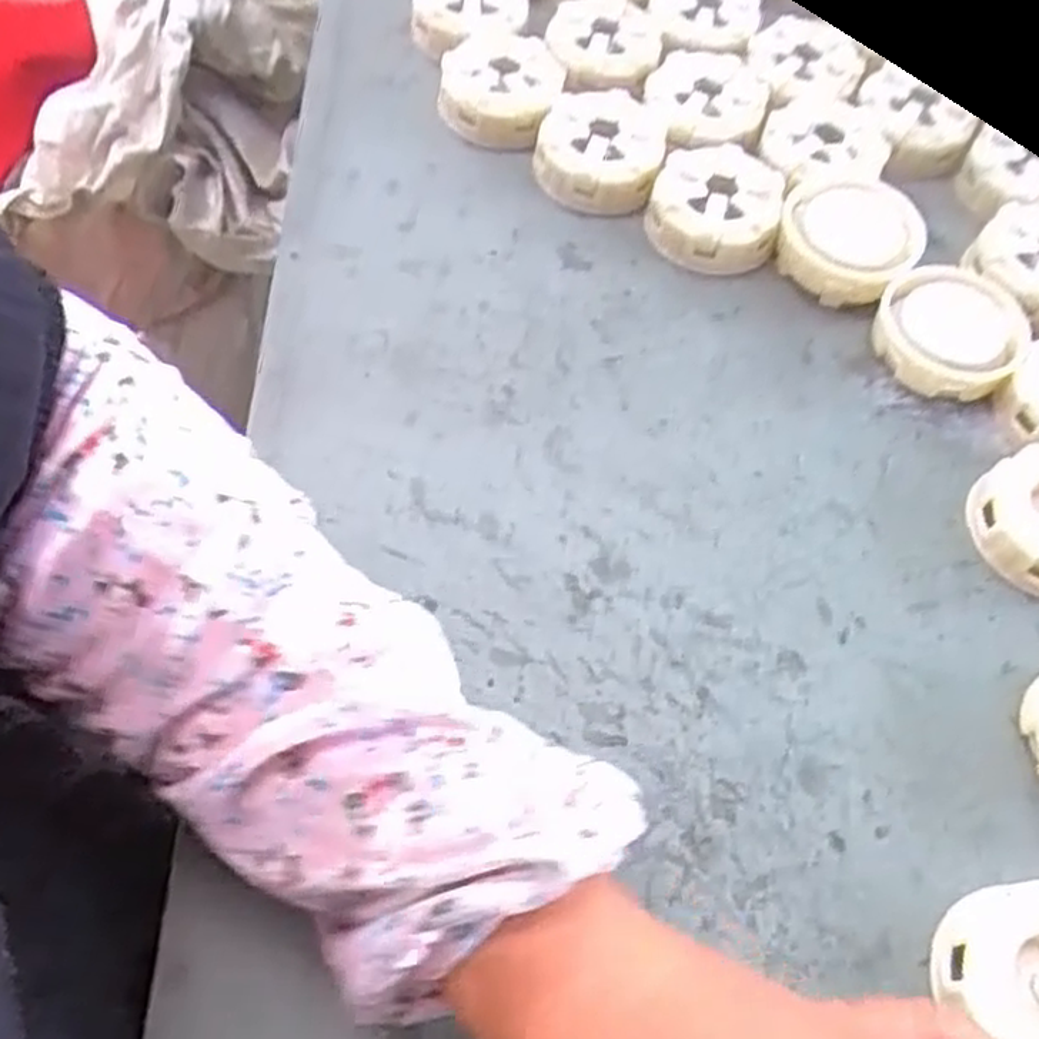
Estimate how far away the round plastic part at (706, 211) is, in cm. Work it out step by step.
Edge pixels: (644, 211), (781, 210)
Physical size ≈ 6.6 cm
Apparent size = sqrt((781 - 644)^2 + (211 - 210)^2) = 137 px
Focal length ≈ 980 px
Distance = focal length * physical size / apparent size = 980 * 6.6 / 137 = 47.2 cm
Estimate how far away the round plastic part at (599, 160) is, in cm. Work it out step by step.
Edge pixels: (532, 152), (665, 152)
Physical size ≈ 6.6 cm
Apparent size = 665 - 532 = 133 px
Distance = focal length * physical size / apparent size = 980 * 6.6 / 133 = 48.6 cm
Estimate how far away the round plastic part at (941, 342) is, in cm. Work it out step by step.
Edge pixels: (870, 333), (1031, 334)
Physical size ≈ 7.3 cm
Apparent size = sqrt((1031 - 870)^2 + (334 - 333)^2) = 161 px
Distance = focal length * physical size / apparent size = 980 * 7.3 / 161 = 44.4 cm
